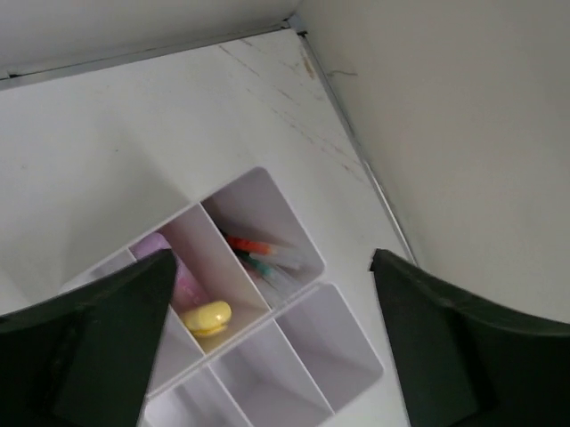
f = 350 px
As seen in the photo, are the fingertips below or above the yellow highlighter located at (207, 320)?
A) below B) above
B) above
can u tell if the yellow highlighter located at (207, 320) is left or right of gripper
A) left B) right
A) left
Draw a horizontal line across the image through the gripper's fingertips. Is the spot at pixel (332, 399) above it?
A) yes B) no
B) no
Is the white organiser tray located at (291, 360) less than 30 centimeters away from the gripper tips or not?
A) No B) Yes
B) Yes
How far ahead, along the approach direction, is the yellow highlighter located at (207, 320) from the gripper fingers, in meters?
0.010 meters
